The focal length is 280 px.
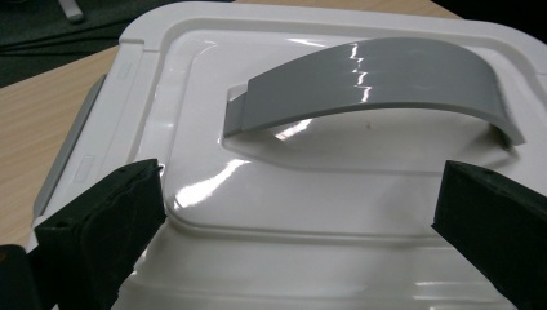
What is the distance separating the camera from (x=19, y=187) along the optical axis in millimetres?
236

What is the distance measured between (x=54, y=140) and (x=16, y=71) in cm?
128.6

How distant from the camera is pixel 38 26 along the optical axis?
1.320m

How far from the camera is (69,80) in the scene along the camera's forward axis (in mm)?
304

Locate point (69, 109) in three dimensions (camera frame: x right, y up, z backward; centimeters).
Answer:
(-20.8, 4.6, -28.4)

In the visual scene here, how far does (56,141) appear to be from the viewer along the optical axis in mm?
263

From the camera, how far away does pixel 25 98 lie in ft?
0.938

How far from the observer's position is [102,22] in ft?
4.480

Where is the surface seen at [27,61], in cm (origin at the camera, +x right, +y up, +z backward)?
(-105.4, 40.1, -119.5)

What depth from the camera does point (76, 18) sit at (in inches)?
52.61

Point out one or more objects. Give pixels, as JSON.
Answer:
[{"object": "grey arched handle", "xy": [379, 83]}]

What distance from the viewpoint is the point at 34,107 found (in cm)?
28.1

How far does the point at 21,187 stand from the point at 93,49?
50.73 inches
